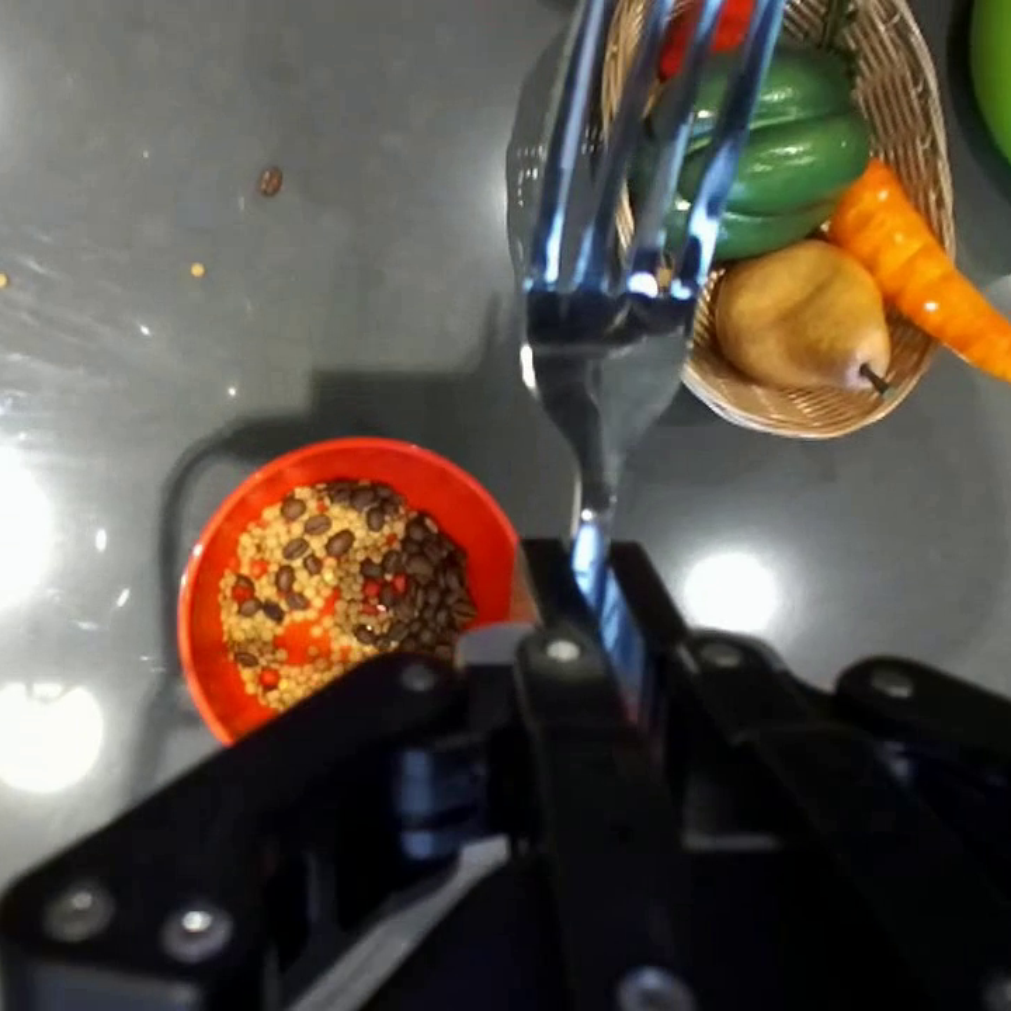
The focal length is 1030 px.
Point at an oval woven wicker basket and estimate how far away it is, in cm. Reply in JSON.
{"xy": [897, 86], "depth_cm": 45.6}
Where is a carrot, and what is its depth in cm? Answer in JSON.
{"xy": [879, 229], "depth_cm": 43.9}
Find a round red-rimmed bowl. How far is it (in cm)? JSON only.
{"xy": [417, 472], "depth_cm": 41.7}
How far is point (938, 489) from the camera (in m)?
0.520
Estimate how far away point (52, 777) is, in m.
0.420
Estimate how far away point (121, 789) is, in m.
0.427
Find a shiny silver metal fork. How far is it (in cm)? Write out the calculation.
Position in the image: (610, 318)
Opposite edges: (527, 262), (693, 309)
Span in the image = sqrt((693 - 527)^2 + (309 - 262)^2) = 173 px
True span: about 2.6 cm
Depth = focal length * true span / span in the image = 1030 * 2.6 / 173 = 15.5 cm
